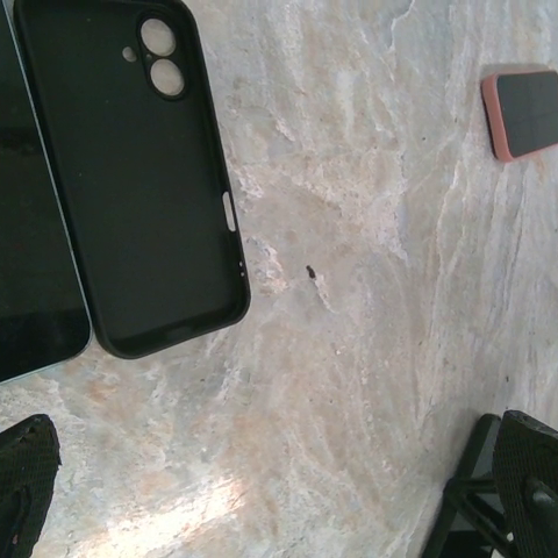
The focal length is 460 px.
Which border of the image, left or right, is farther from the empty phone case at (131, 174)?
Right
If this photo were cut into a left photo and a right photo, which one, left or right, would the empty black rubber case at (149, 198) mostly fit into?
Left
To approach the coral-cased phone at (527, 111), should a gripper at the image's centre head left or right in the picture?
Right
Measuring the coral-cased phone at (527, 111)'s sideways offset from the gripper along the camera's right-to-left axis, is it negative or positive?
Negative
